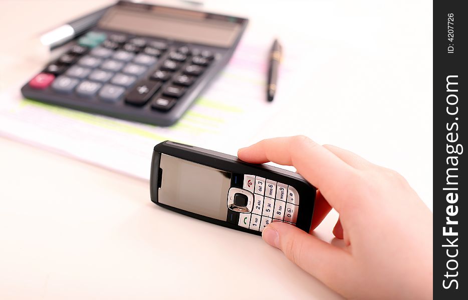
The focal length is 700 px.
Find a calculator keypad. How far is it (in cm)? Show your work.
Location: (125, 71)
Endpoints: (37, 75), (199, 75)
Apparent span = 199 - 37 = 162 px
Real span ~ 13.9 cm
Depth = focal length * real span / apparent span = 700 * 13.9 / 162 = 60.1 cm
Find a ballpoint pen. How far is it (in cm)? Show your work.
Location: (273, 70)
Endpoints: (269, 101), (277, 39)
Apparent span = sqrt((277 - 269)**2 + (101 - 39)**2) = 63 px
Real span ~ 5.6 cm
Depth = focal length * real span / apparent span = 700 * 5.6 / 63 = 62.2 cm
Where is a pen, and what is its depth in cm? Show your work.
Location: (71, 29)
Endpoints: (43, 44), (109, 6)
Apparent span = sqrt((109 - 43)**2 + (44 - 6)**2) = 76 px
Real span ~ 7.2 cm
Depth = focal length * real span / apparent span = 700 * 7.2 / 76 = 66.3 cm
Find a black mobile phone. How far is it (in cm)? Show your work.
Location: (228, 189)
Endpoints: (151, 171), (312, 208)
Apparent span = sqrt((312 - 151)**2 + (208 - 171)**2) = 165 px
Real span ~ 11.1 cm
Depth = focal length * real span / apparent span = 700 * 11.1 / 165 = 47.1 cm
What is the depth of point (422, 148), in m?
0.547
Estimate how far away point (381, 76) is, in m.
0.637
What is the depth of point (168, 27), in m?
0.658
